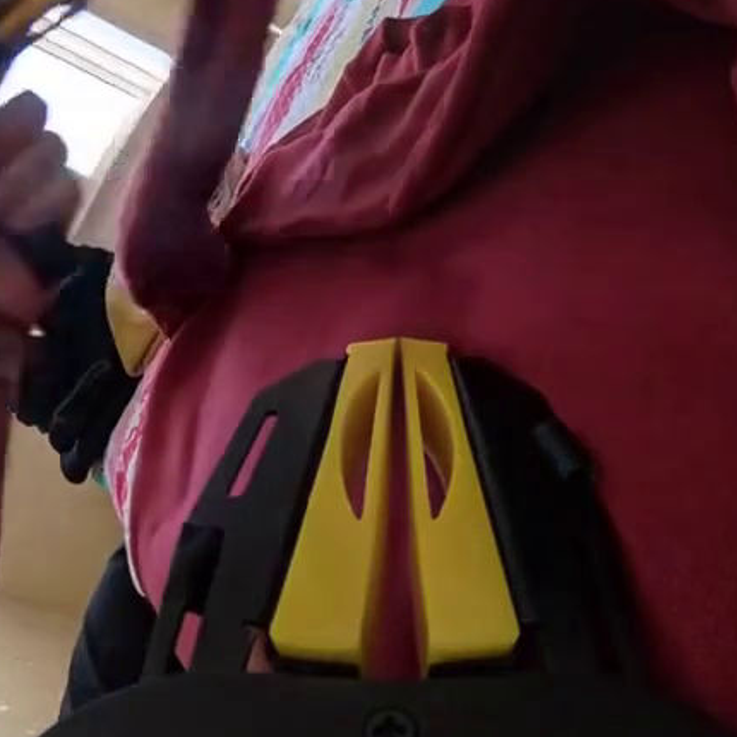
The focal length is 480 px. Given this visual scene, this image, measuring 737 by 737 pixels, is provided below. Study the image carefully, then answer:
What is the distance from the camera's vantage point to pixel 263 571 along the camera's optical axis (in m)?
0.069

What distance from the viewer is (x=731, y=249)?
7.7 cm

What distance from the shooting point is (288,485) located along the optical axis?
8.2cm

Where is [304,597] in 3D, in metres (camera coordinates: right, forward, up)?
(-0.010, 0.066, -0.033)

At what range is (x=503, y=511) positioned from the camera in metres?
0.075

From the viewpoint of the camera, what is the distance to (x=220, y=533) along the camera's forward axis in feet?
0.250

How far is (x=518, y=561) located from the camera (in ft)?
0.224

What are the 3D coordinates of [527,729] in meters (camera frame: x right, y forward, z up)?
(0.017, 0.043, -0.041)

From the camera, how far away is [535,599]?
0.206 ft

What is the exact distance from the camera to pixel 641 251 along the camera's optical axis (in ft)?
0.285

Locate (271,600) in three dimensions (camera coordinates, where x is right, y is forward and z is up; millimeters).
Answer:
(-15, 66, -34)

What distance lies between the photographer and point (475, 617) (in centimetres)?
6.2
